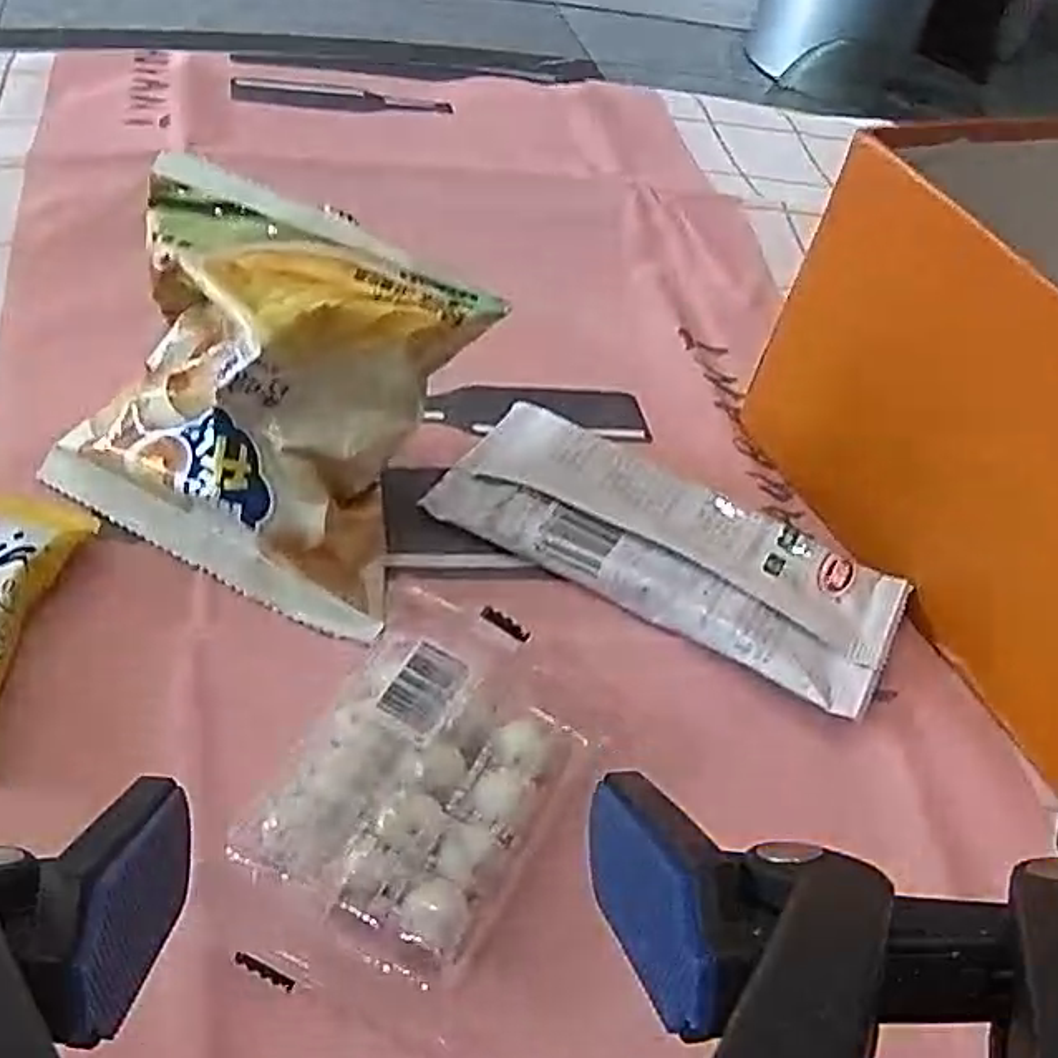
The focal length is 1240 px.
Suppose you trimmed away the left half of the picture. Would most of the puffy yellow-and-white bag located at column 277, row 413 remain?
Options: yes | no
-> no
After spinning the image half a turn, is the puffy yellow-and-white bag located at column 277, row 413 on the left-hand side?
Options: yes | no
-> no
